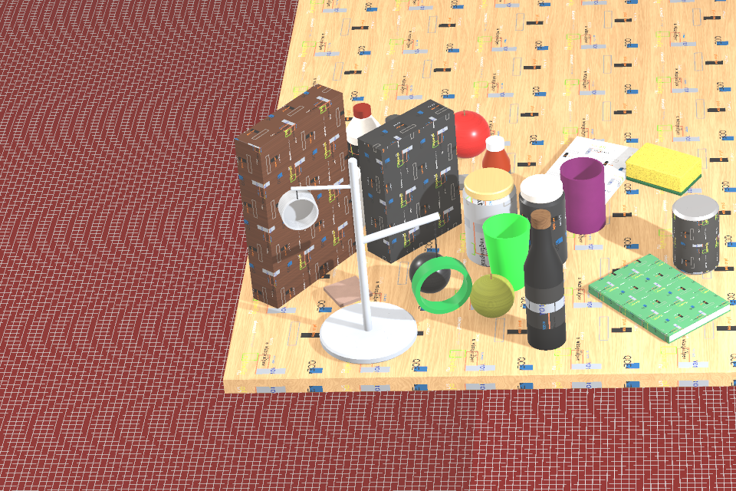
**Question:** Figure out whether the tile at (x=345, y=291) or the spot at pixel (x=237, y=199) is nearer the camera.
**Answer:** the tile at (x=345, y=291)

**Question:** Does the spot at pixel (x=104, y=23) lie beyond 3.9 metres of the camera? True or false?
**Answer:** true

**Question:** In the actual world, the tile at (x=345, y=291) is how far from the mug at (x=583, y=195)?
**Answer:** approx. 0.42 metres

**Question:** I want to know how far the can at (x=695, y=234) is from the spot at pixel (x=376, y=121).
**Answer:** approx. 0.61 metres

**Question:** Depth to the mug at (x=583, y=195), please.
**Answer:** approx. 4.54 metres

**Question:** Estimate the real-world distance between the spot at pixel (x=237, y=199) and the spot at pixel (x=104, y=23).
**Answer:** approx. 0.93 metres

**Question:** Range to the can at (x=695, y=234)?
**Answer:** approx. 4.42 metres

